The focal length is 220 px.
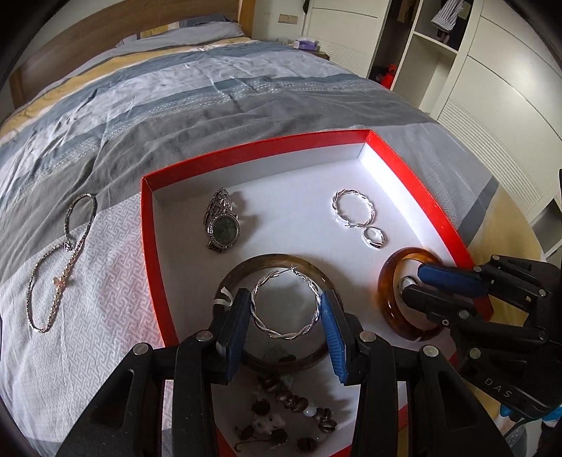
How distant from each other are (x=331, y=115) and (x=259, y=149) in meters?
0.183

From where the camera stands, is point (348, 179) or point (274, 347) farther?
point (348, 179)

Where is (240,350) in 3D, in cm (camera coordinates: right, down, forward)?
(-1.9, 4.7, 8.3)

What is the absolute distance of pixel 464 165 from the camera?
27.1 cm

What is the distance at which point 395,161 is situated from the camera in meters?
0.170

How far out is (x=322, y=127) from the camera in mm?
243

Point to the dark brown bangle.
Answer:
(246, 265)

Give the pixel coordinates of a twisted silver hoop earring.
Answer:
[285, 306]

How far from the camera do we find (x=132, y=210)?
0.151 meters

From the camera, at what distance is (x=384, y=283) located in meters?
0.138

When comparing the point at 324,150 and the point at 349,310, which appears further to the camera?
the point at 324,150

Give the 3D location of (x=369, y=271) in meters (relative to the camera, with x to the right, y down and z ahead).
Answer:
(0.061, 0.023, 0.148)

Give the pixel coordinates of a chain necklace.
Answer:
(59, 283)

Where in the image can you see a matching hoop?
(353, 209)

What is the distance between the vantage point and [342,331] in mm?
81

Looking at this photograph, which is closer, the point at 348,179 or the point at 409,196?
the point at 409,196

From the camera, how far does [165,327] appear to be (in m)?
0.086

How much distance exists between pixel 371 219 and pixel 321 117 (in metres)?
0.176

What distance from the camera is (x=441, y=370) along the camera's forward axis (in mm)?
50

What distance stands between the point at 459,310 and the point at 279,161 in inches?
6.74

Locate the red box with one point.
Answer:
(246, 148)

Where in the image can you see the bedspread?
(246, 88)

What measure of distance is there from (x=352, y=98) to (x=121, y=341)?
47.7 centimetres
